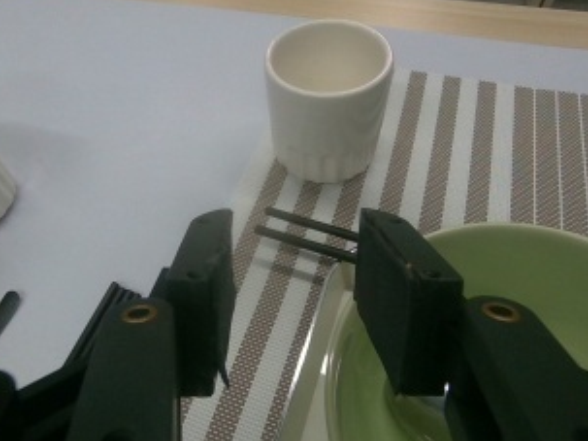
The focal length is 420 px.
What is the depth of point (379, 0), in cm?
37.5
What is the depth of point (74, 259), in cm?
23.5
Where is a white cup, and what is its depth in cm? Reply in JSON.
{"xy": [326, 98], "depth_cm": 19.2}
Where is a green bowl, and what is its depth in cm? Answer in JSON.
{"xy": [563, 302], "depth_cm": 15.3}
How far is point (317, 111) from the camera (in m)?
0.199
